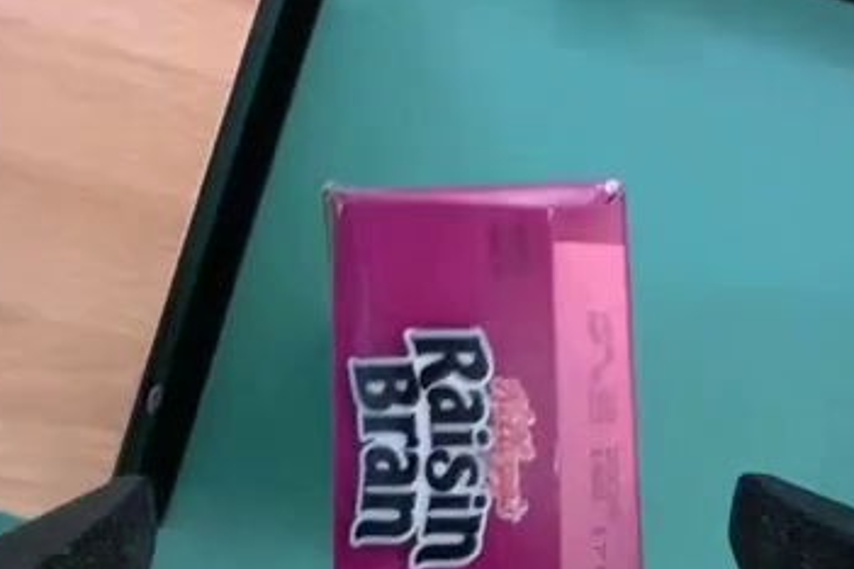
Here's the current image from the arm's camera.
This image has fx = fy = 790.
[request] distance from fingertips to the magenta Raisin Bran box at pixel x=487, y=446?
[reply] 14 millimeters
